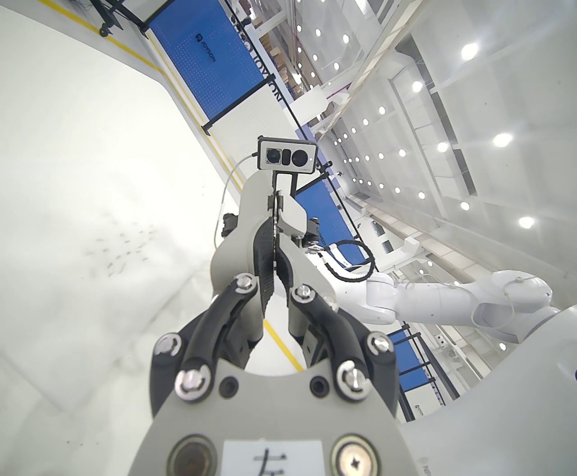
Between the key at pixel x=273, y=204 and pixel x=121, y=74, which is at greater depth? Pixel x=121, y=74 is farther.
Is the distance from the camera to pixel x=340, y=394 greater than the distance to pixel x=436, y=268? no
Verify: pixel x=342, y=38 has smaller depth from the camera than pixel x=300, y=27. yes
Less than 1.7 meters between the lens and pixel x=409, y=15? no
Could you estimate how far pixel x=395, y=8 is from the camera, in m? Around 3.30 meters.
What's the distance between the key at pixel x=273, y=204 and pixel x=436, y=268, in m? They're about 7.16 meters apart.
